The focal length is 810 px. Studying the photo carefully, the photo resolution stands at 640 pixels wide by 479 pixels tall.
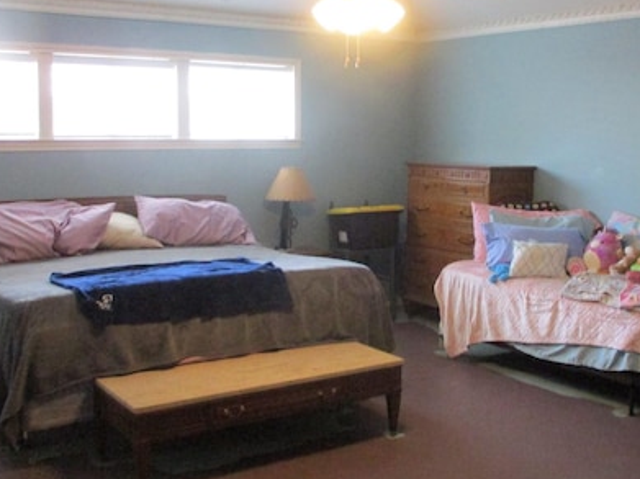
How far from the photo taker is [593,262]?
191 inches

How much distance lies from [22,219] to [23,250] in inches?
9.2

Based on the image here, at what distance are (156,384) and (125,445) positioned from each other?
474 millimetres

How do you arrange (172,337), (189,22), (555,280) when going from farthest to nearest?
(189,22)
(555,280)
(172,337)

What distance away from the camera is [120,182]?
559 cm

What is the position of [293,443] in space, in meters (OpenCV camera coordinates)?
(-0.12, 0.96, 3.88)

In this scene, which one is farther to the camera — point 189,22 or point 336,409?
point 189,22

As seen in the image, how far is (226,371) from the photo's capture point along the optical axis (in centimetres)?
375

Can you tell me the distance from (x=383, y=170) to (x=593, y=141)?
6.25 ft

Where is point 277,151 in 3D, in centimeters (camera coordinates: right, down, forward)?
(-32, -68, 623)

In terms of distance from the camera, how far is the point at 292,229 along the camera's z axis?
6310mm

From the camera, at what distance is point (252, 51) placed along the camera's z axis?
6048 mm

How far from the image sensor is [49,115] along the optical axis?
17.5 ft

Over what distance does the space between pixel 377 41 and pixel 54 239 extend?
3.13 m

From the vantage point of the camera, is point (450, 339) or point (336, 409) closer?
point (336, 409)

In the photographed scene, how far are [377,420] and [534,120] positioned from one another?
2.74 meters

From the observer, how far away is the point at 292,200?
19.4ft

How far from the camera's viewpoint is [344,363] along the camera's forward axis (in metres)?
3.89

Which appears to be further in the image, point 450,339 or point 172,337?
point 450,339

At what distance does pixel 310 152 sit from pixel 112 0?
1.88 m

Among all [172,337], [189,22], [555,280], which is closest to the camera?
[172,337]

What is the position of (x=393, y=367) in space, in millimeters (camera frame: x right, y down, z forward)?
(354, 609, 3905)

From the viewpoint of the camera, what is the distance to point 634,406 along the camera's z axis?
168 inches
